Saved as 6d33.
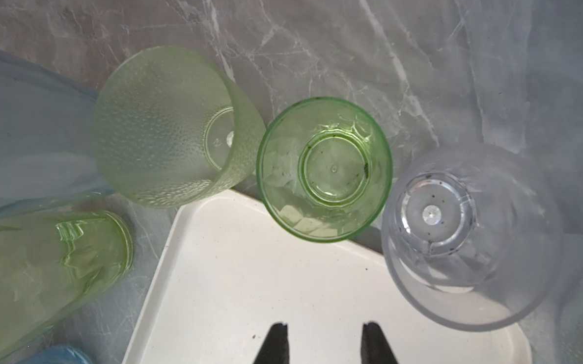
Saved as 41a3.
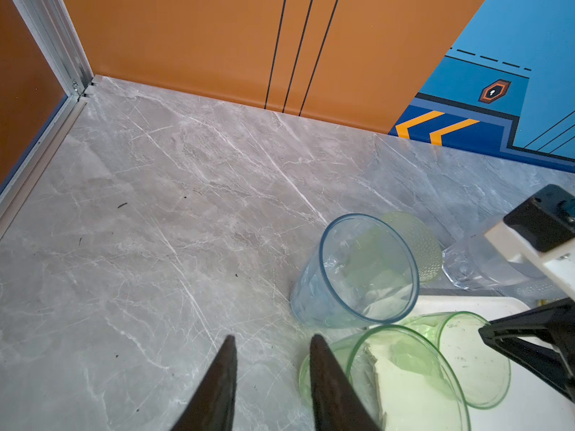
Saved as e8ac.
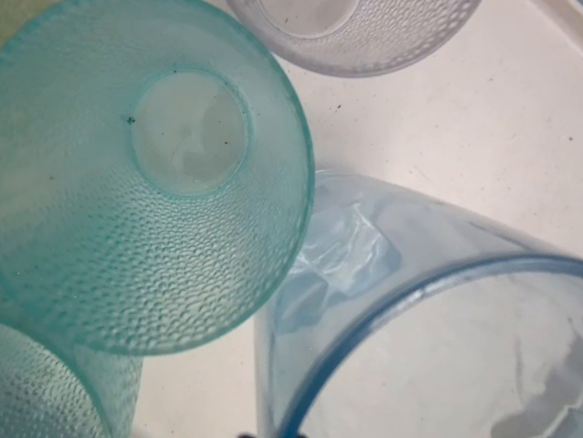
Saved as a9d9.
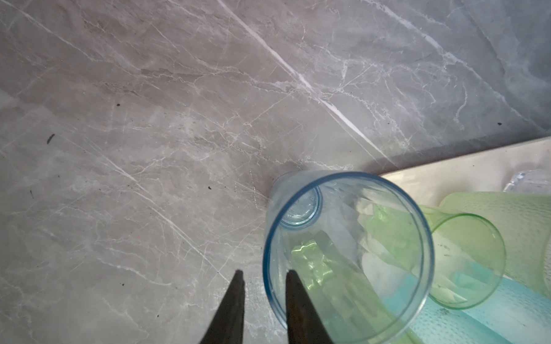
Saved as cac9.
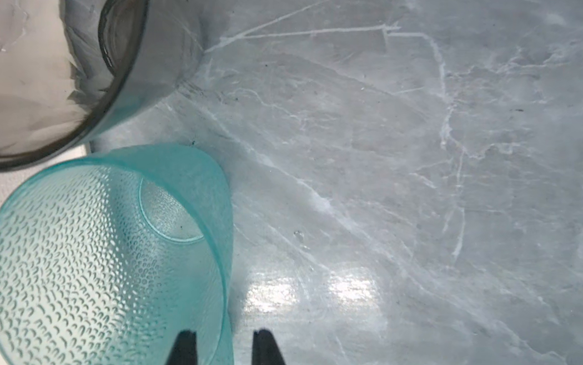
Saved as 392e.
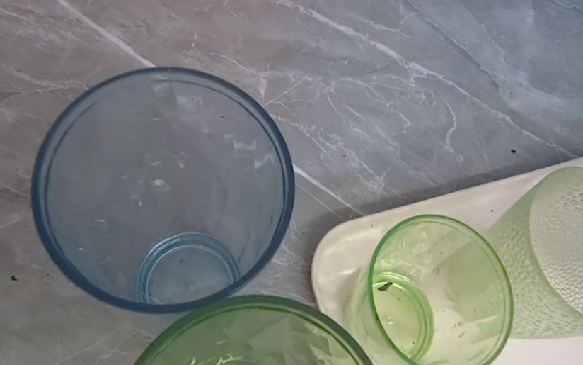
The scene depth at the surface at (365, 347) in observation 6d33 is 3.5 inches.
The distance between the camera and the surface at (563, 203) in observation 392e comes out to 9.0 inches.
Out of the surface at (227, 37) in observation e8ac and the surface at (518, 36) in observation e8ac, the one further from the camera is the surface at (518, 36) in observation e8ac.
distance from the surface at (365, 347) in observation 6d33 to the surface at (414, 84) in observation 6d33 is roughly 7.8 inches
